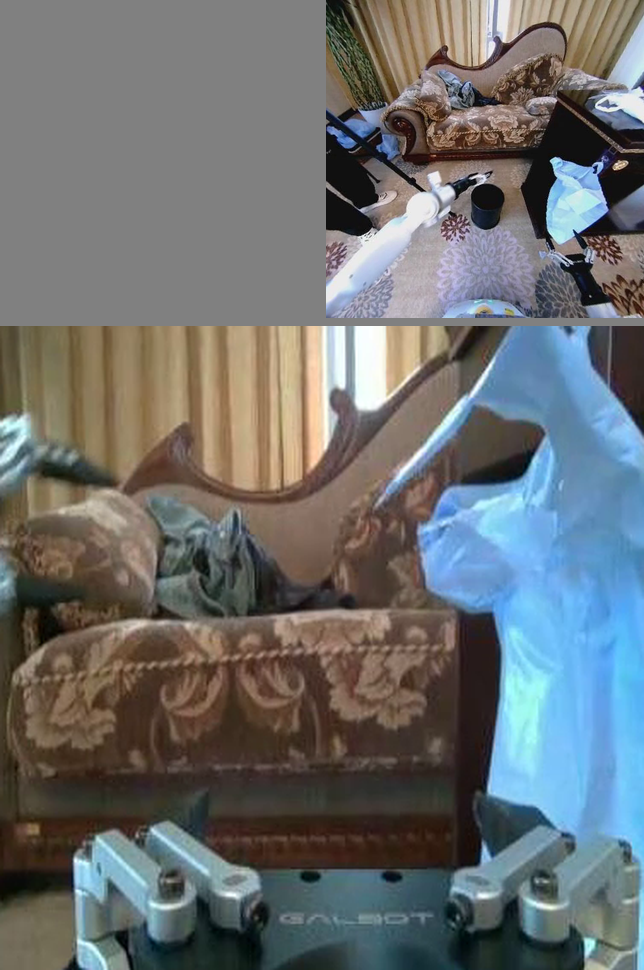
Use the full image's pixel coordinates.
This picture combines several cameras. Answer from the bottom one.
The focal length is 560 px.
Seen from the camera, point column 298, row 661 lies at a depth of 107 cm.
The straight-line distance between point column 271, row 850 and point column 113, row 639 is 46 cm.
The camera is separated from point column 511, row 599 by 38 cm.
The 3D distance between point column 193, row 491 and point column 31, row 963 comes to 125 cm.
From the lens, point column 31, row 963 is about 107 cm away.
